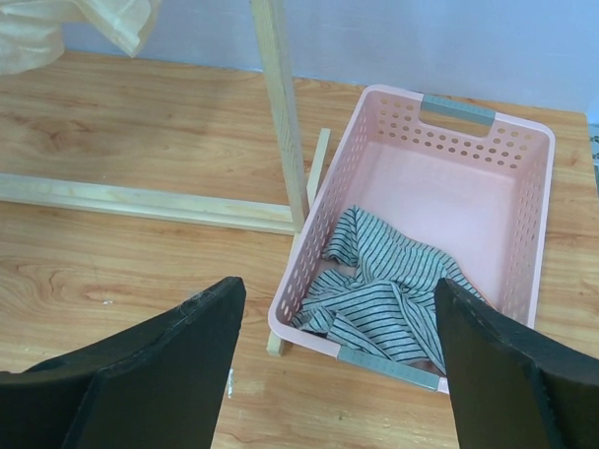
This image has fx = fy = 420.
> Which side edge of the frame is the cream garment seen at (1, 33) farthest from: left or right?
right
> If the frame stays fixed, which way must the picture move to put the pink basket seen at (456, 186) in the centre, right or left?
left
